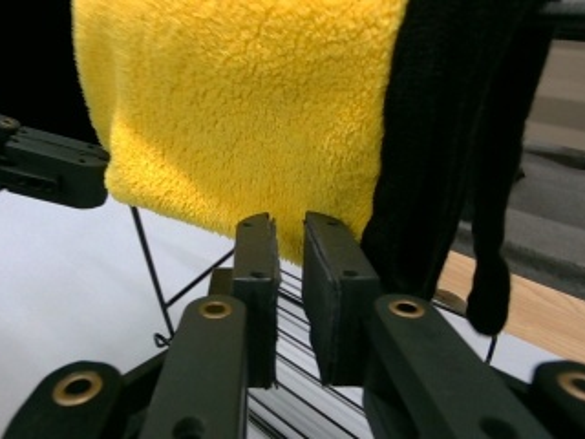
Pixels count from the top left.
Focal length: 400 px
Tell me the distance from the viewpoint to the spot at pixel x=355, y=180. Answer in a sentence. Answer: It's about 10.0 centimeters away.
Tell me the distance from the viewpoint to the spot at pixel x=355, y=408. Answer in a sentence. Answer: It's about 28.9 centimeters away.
Tell me the distance from the viewpoint to the spot at pixel x=375, y=30. Answer in a sentence. Answer: It's about 10.4 centimeters away.
Tell me the distance from the viewpoint to the spot at pixel x=370, y=392. Answer in a sentence. Answer: It's about 7.6 centimeters away.
Tell me the distance from the viewpoint to the spot at pixel x=231, y=341. Answer in a sentence. Answer: It's about 6.0 centimeters away.
Tell me the distance from the viewpoint to the spot at pixel x=116, y=331. Answer in a sentence. Answer: It's about 33.8 centimeters away.
